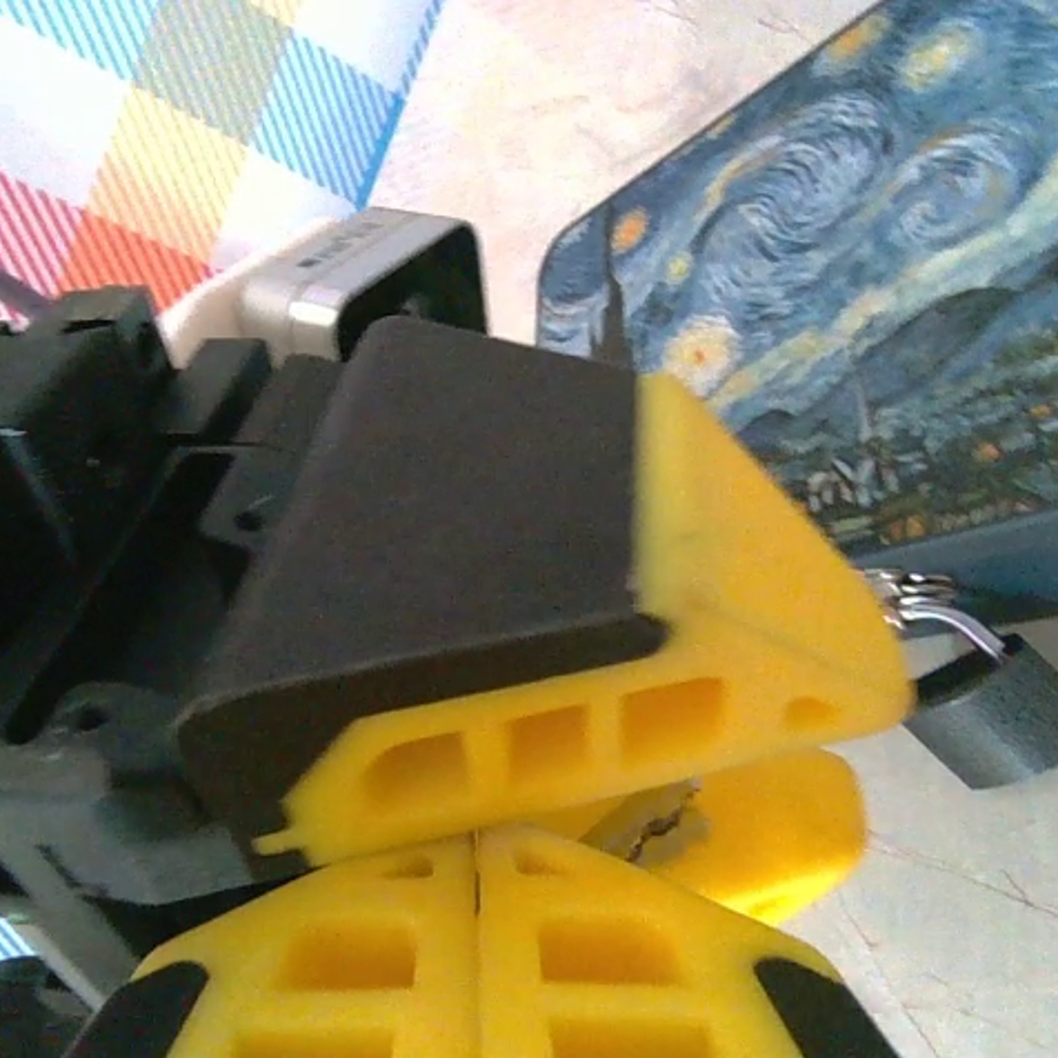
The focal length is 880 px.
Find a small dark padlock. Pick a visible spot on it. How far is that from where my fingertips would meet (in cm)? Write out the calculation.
Where the fingertips would meet: at (476, 865), depth ≈ 9.3 cm
Small dark padlock: at (999, 716), depth ≈ 18.7 cm
Ahead = object depth − fingertip depth = 18.7 − 9.3 = 9.4 cm
Right of the fingertips ≈ 11.4 cm
Down from the fingertips ≈ 0.4 cm
Total distance = √(ahead² + right² + down²) = √(9.4² + 11.4² + 0.4²) = 14.8 cm
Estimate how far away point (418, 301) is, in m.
0.154
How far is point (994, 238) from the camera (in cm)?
15.9
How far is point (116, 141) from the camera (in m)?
0.581
